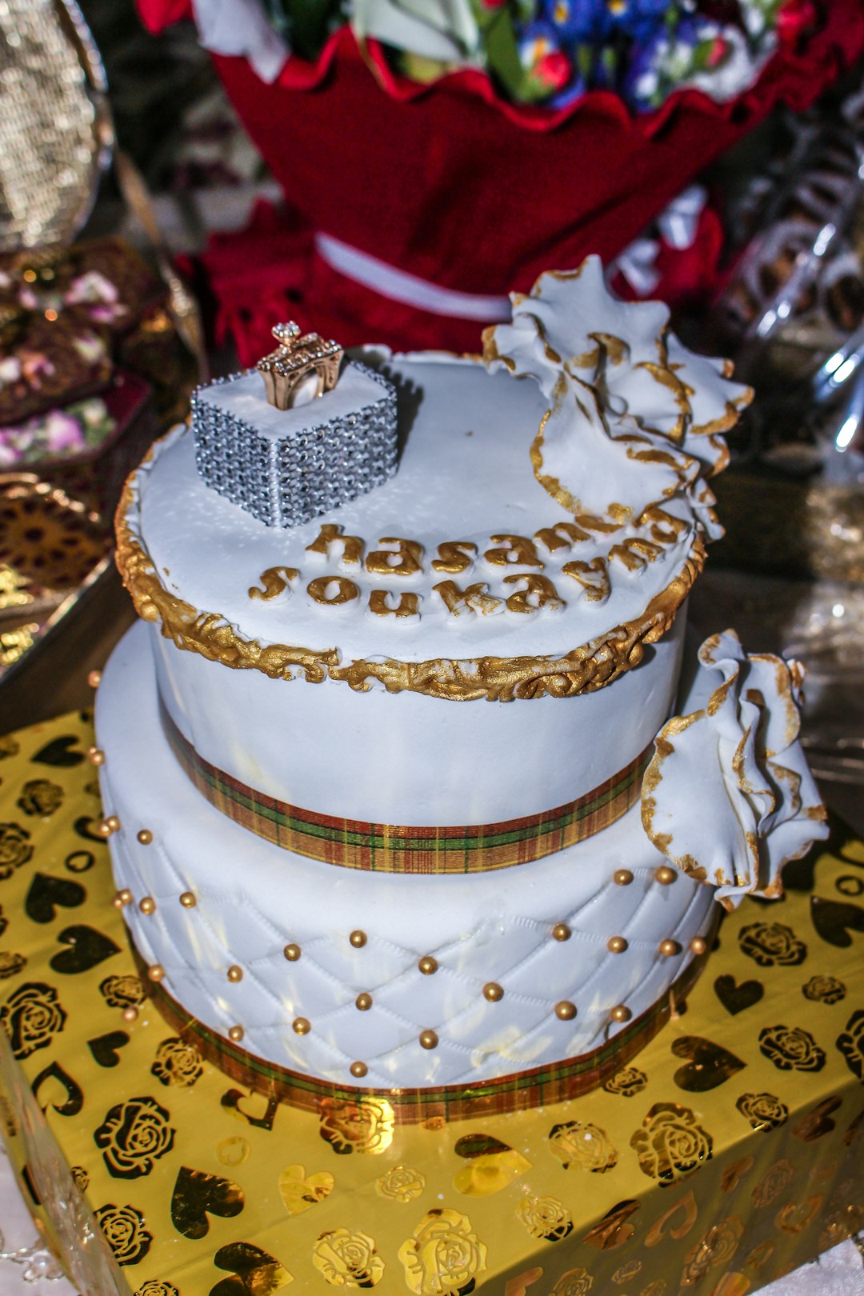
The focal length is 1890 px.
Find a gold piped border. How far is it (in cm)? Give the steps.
Position in the image: (391, 669)
Edge pixels: (138, 612), (640, 658)
Span in the image = √((640 - 138)² + (658 - 612)²) = 504 px
Actual span ≈ 20.0 cm
Depth = focal length × actual span / span in the image = 1890 × 20.0 / 504 = 75.0 cm
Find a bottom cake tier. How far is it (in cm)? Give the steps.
Position in the image: (387, 938)
Edge pixels: (113, 859), (662, 1015)
Span in the image = √((662 - 113)² + (1015 - 859)²) = 571 px
Actual span ≈ 24.7 cm
Depth = focal length × actual span / span in the image = 1890 × 24.7 / 571 = 81.8 cm
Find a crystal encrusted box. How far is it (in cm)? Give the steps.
Position in the image: (295, 445)
Edge pixels: (197, 453), (394, 437)
Span in the image = √((394 - 197)² + (453 - 437)²) = 198 px
Actual span ≈ 8.3 cm
Depth = focal length × actual span / span in the image = 1890 × 8.3 / 198 = 79.2 cm
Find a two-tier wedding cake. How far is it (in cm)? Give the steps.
Position in the image: (438, 713)
Edge pixels: (374, 1089), (542, 279)
Span in the image = √((542 - 374)² + (1089 - 279)²) = 827 px
Actual span ≈ 35.1 cm
Depth = focal length × actual span / span in the image = 1890 × 35.1 / 827 = 80.2 cm
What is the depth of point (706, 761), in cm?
78.4
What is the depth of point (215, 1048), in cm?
86.0
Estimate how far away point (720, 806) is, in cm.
78.4
